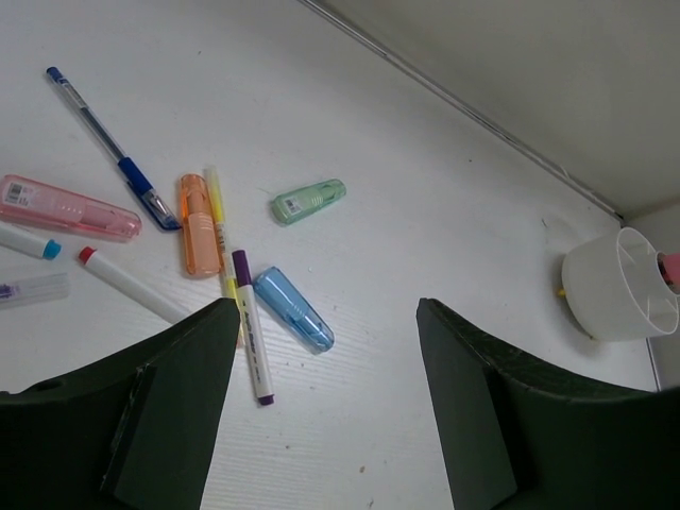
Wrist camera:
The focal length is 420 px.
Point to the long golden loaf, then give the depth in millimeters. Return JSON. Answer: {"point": null, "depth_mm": null}
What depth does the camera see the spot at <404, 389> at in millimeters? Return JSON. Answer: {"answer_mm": 390}
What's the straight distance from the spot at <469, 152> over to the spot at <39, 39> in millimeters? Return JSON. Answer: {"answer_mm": 493}
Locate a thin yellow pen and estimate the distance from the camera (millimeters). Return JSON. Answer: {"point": [217, 207], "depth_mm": 338}
